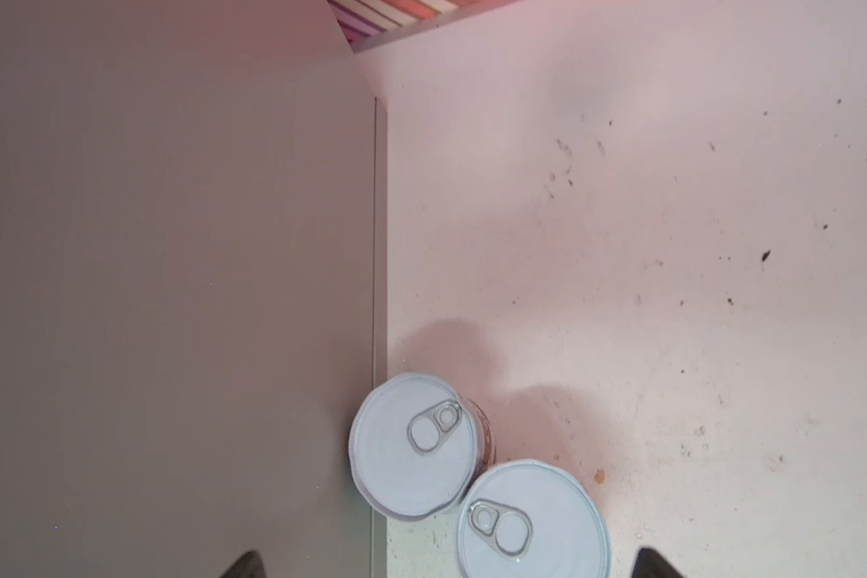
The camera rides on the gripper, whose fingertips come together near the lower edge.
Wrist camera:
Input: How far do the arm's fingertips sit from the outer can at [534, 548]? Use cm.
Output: Looks like 14.5 cm.
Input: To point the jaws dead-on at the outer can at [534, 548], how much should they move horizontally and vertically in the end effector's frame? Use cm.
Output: Move 4.8 cm to the right and 10.6 cm down.
